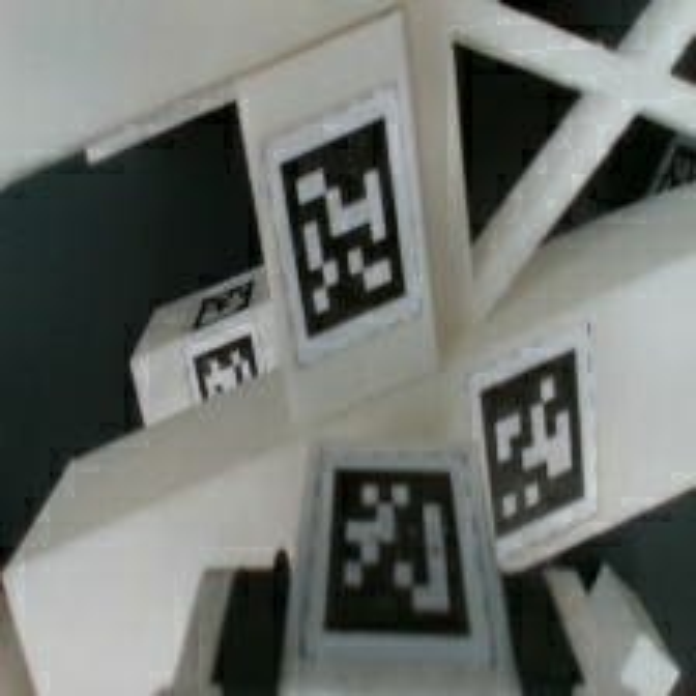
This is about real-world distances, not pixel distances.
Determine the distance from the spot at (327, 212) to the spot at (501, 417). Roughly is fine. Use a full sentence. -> The vector from the spot at (327, 212) to the spot at (501, 417) has a length of 4 centimetres.
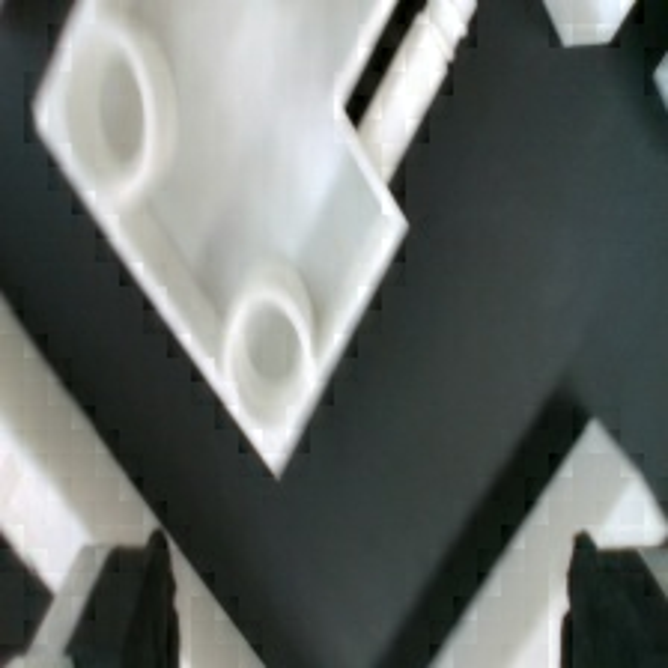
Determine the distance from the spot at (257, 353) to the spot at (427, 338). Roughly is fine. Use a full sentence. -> The vector from the spot at (257, 353) to the spot at (427, 338) has a length of 7 centimetres.
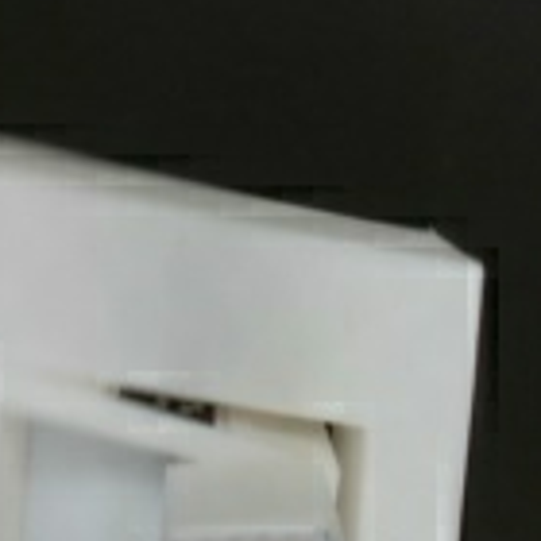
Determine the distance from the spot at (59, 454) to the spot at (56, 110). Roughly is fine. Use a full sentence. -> The vector from the spot at (59, 454) to the spot at (56, 110) has a length of 4 centimetres.
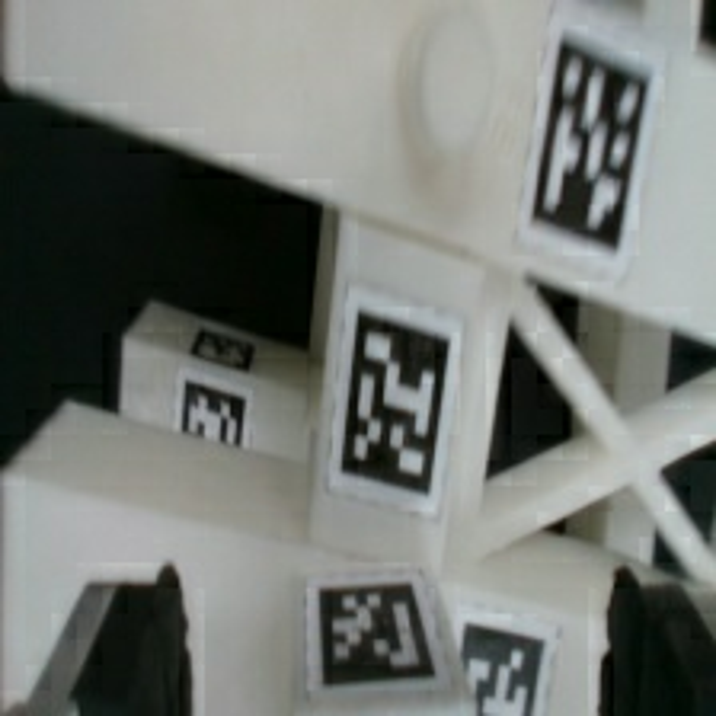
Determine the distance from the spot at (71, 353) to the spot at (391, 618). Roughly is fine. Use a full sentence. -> The vector from the spot at (71, 353) to the spot at (391, 618) has a length of 15 centimetres.
